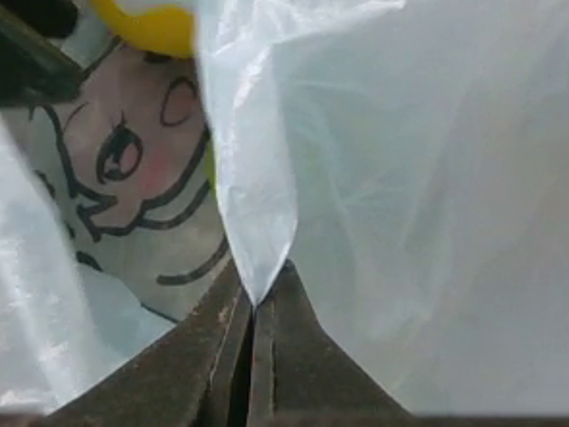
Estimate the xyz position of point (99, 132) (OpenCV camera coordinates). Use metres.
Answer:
(-0.076, -0.034, 0.343)

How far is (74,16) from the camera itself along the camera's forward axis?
28.4cm

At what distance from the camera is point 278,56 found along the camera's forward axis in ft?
0.486

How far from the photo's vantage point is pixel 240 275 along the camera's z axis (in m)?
0.131

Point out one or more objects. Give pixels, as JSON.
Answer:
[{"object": "yellow fake fruit", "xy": [145, 14]}]

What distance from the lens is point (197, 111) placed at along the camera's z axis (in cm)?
33.2

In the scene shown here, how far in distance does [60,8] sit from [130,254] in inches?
3.88

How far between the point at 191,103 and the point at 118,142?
34mm

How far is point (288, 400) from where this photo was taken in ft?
0.275

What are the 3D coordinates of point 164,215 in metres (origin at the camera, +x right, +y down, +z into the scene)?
(-0.046, 0.000, 0.327)

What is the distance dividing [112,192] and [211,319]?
0.232m

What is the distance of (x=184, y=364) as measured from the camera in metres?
0.095

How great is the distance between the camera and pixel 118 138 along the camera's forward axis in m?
0.340

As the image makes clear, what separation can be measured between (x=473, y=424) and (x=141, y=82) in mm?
322

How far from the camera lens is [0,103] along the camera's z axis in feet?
0.820
